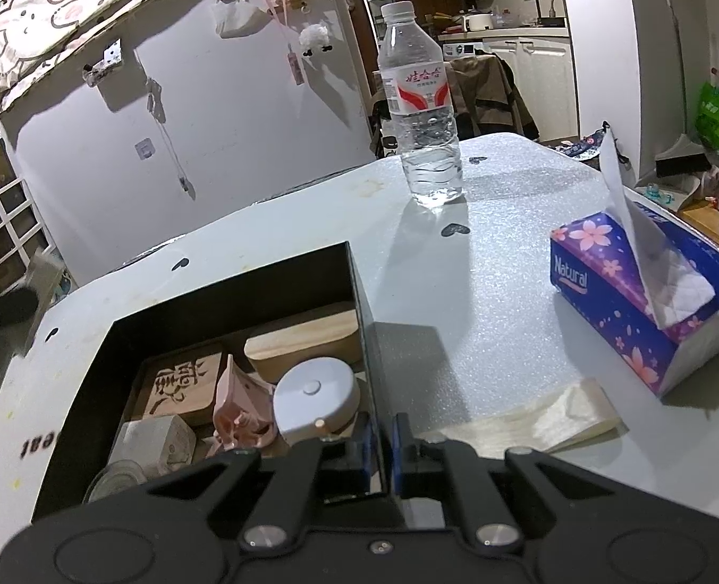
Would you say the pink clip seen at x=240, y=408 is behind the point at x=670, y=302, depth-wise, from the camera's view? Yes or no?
Yes.

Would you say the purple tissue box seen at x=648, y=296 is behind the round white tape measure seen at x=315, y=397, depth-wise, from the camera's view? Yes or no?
No.

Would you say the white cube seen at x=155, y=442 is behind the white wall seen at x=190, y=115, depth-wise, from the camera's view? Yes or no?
No.

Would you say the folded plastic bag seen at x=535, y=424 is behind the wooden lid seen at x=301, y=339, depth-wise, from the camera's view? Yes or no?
No.

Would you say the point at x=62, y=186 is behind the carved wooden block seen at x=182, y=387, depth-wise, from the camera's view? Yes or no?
Yes.

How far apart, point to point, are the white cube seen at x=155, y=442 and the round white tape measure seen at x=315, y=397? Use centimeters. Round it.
11

